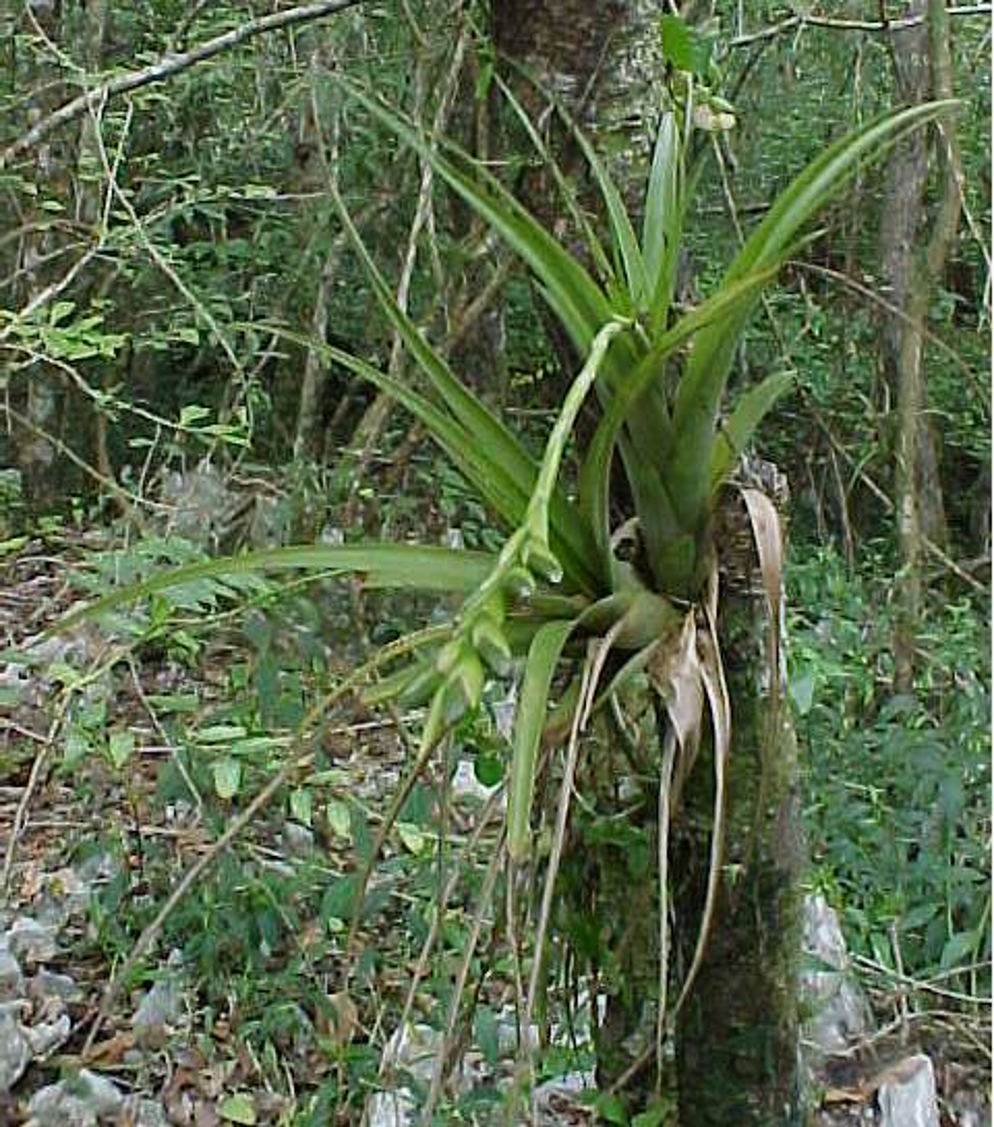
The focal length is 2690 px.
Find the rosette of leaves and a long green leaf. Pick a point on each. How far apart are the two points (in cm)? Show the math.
Rosette of leaves: pixel (585, 531), depth ~ 256.3 cm
Long green leaf: pixel (477, 421), depth ~ 254.3 cm
Gap in the image plane ~ 14.6 cm
Depth gap = 256.3 - 254.3 = 2.0 cm
Straight-line distance = sqrt(gap in the image plane**2 + depth gap**2) = sqrt(14.6**2 + 2.0**2) = 14.7 cm
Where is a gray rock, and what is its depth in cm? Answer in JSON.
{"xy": [829, 985], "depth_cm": 370.2}
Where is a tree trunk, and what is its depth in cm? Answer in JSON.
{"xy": [748, 887], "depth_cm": 274.0}
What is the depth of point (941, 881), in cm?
386.0
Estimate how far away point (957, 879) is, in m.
3.782
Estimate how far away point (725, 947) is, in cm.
274.9
